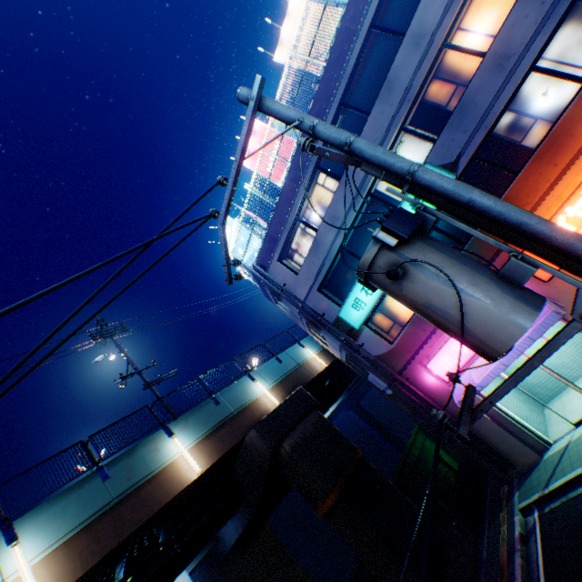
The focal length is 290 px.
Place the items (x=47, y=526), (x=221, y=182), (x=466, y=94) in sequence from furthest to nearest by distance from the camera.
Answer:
1. (x=466, y=94)
2. (x=47, y=526)
3. (x=221, y=182)

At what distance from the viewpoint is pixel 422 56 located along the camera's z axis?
10.6 meters

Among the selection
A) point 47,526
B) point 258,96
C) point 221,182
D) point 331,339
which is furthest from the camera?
point 331,339

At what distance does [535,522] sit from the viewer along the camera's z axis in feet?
31.8

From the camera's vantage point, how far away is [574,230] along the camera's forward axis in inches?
369

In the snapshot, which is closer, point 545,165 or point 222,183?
point 222,183

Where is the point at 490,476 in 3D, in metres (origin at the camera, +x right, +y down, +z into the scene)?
(9.20, 8.53, 13.41)

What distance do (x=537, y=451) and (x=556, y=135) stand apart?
11.5 metres

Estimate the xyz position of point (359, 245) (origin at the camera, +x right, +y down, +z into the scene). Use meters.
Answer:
(3.37, -2.25, 14.29)

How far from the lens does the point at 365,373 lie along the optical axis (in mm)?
17500

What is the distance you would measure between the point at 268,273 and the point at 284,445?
908cm

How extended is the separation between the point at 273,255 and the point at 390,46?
10.6 m

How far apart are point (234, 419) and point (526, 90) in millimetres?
17218

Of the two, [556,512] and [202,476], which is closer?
[556,512]

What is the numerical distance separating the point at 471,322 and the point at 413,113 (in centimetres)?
1215

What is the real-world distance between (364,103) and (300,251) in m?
7.50

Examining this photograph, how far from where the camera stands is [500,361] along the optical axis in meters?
10.8

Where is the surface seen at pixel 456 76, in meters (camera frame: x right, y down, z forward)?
(6.06, -7.86, 10.68)

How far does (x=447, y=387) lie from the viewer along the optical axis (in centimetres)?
1271

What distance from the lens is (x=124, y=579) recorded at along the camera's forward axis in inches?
420

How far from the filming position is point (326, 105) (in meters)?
13.1

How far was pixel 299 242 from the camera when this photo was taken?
16266 mm
